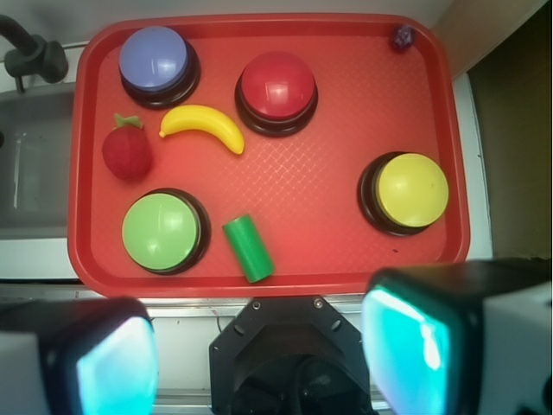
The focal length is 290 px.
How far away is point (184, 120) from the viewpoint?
0.290 meters

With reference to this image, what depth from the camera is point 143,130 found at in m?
0.301

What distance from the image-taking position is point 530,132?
0.834ft

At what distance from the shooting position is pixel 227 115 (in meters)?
0.306

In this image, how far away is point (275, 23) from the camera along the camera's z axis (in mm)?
307

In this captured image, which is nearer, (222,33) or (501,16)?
(501,16)

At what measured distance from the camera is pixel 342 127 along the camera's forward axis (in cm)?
30.9

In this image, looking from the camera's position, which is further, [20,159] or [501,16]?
[20,159]

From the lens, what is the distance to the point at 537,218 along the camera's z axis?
0.252 m

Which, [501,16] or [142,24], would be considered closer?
[501,16]

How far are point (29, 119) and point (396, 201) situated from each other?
0.408 meters

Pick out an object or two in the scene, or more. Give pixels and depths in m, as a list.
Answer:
- red tray (285, 260): 0.295 m
- yellow button (412, 191): 0.263 m

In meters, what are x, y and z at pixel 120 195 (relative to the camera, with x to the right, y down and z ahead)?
(-0.149, -0.017, 0.295)

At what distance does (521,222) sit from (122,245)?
415 mm

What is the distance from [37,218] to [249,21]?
12.51 inches

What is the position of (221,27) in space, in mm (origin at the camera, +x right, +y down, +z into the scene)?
(-46, -204, 306)

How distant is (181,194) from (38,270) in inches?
7.19

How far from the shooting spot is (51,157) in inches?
11.92
